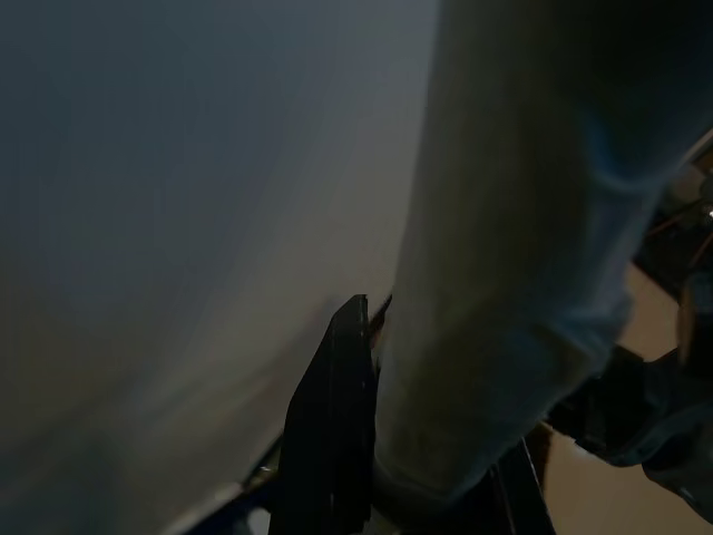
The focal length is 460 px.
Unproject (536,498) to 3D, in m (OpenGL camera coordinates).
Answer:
(0.024, -0.032, -0.062)

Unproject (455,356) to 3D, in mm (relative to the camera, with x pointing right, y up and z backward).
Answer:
(11, -10, -51)

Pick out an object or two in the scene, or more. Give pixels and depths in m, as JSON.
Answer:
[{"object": "pale grip", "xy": [513, 280], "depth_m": 0.045}]

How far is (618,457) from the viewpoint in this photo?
21.9 centimetres

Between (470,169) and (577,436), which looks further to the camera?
(577,436)

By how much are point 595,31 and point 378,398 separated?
4.8 cm

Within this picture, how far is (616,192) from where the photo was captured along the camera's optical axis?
0.136 feet

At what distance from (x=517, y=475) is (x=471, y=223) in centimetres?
4.0

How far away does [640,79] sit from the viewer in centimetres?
3.7

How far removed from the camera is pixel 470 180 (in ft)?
0.148

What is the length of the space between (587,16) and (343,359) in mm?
58

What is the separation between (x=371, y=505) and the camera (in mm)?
66

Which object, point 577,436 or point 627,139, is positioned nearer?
point 627,139

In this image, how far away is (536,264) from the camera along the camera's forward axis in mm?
44

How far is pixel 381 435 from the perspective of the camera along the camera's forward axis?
0.061 metres

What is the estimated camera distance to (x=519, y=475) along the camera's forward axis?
6.4cm

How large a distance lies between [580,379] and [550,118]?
0.032 meters
